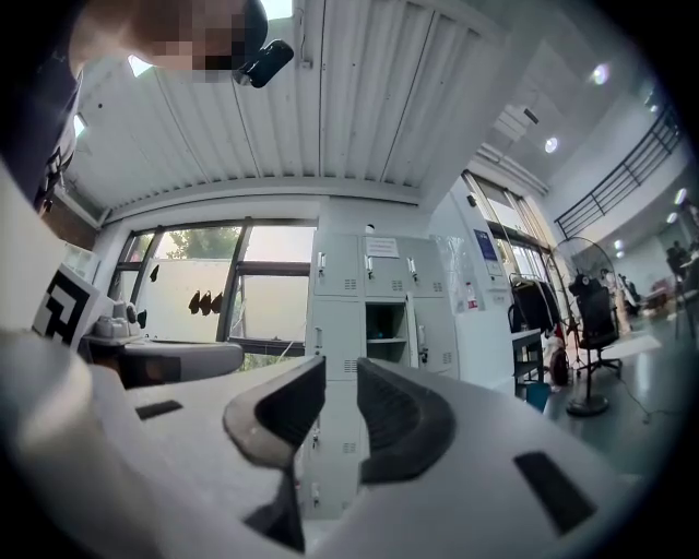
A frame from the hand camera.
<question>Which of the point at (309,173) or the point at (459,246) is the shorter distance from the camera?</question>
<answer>point at (459,246)</answer>
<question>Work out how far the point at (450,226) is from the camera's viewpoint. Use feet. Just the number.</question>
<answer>6.0</answer>
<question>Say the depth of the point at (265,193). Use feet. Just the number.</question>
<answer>5.4</answer>
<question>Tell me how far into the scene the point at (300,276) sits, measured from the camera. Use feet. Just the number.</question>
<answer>5.4</answer>
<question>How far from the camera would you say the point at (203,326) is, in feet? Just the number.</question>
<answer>4.4</answer>
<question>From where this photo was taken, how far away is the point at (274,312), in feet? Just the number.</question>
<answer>4.9</answer>
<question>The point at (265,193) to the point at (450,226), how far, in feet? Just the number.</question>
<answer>7.4</answer>
